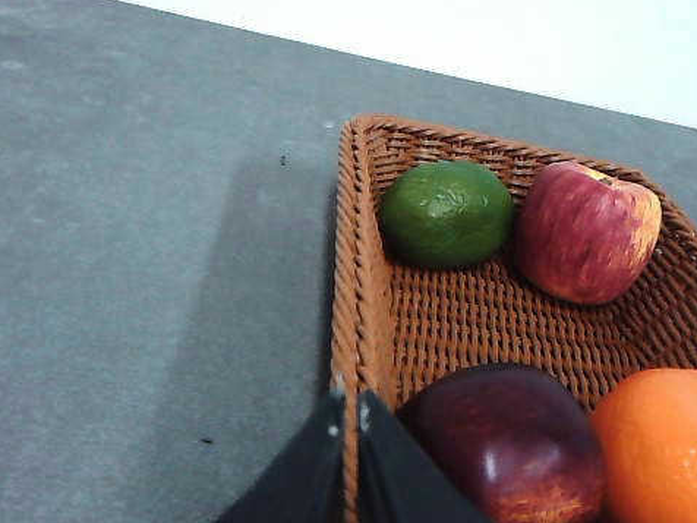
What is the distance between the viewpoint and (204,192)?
0.41 m

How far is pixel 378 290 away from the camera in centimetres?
28.5

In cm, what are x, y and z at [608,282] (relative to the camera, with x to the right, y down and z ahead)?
(13.2, 1.0, 33.8)

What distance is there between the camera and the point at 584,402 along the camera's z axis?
0.995 ft

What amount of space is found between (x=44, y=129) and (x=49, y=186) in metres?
0.07

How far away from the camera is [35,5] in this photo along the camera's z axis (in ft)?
2.03

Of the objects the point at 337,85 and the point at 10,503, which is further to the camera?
the point at 337,85

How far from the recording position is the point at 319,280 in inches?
14.04

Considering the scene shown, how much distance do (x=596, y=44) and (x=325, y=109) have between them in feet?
1.07

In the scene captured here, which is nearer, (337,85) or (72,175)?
(72,175)

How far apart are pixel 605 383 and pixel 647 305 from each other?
0.201 feet

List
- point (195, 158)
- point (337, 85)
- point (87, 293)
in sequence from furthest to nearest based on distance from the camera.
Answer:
point (337, 85)
point (195, 158)
point (87, 293)

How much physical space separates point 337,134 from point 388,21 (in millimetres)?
225

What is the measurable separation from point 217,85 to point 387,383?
0.38 meters

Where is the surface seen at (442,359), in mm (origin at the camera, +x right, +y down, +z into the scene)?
(44, 45, 308)

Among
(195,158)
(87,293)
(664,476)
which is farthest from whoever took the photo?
(195,158)

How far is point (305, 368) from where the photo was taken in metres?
0.30

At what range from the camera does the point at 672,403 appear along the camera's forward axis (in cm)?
22.6

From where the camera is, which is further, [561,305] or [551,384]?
[561,305]

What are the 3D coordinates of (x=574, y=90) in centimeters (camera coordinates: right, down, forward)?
(24.8, -18.8, 72.6)

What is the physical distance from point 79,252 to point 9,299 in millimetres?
45

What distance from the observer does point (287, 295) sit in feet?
1.12

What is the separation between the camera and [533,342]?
334 mm
